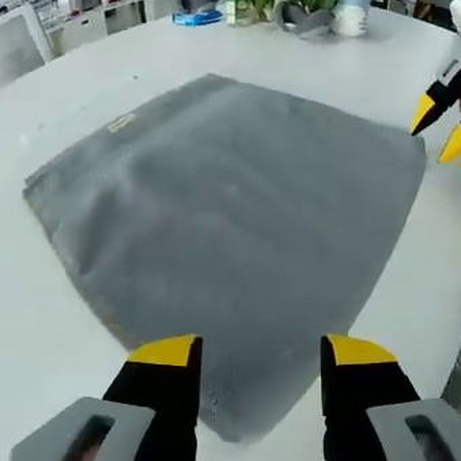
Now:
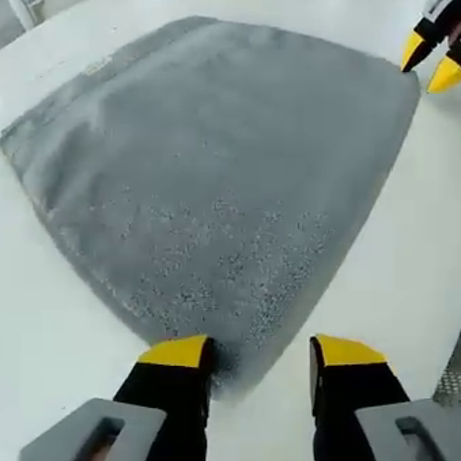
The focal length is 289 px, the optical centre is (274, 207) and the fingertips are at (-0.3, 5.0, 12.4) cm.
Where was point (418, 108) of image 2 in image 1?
[424, 179]
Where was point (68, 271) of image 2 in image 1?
[101, 330]
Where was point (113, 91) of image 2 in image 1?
[139, 155]
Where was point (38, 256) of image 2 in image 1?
[68, 310]
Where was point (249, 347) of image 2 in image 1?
[264, 402]
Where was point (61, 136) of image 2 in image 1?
[91, 200]
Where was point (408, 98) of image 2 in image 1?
[416, 170]
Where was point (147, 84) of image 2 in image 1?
[171, 152]
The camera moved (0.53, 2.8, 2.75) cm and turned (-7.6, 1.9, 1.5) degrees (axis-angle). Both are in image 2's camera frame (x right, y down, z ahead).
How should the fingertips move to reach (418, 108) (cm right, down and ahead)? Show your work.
Match in image 1: (424, 179)
Lens distortion: too large to triangulate
Estimated depth ≈ 24.3 cm
Right of the camera ≈ 13.9 cm
Down from the camera ≈ -9.6 cm
Offset = (right, down, depth) − fingertips = (13.9, -9.6, 24.3) − (-0.3, 5.0, 12.4) = (14.2, -14.6, 11.9) cm
Between the fingers? no
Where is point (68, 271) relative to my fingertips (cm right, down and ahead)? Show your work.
Match in image 1: (101, 330)
Lens distortion: too large to triangulate
Estimated depth ≈ 13.9 cm
Right of the camera ≈ -12.5 cm
Down from the camera ≈ 3.9 cm
Offset = (right, down, depth) − fingertips = (-12.5, 3.9, 13.9) − (-0.3, 5.0, 12.4) = (-12.2, -1.1, 1.5) cm
Between the fingers? no
